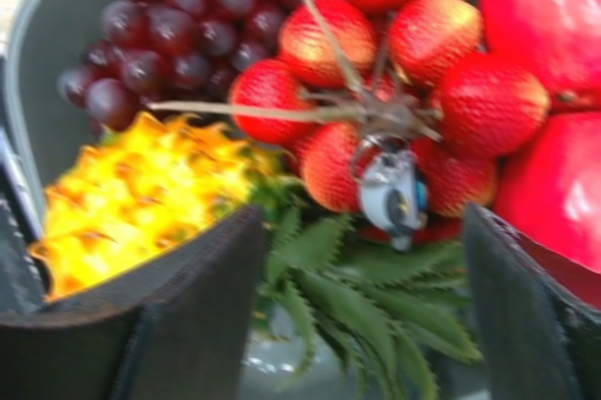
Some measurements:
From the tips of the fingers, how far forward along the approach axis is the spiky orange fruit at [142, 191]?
approx. 2.7 centimetres
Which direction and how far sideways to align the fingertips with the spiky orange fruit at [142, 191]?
left: 8.4 centimetres
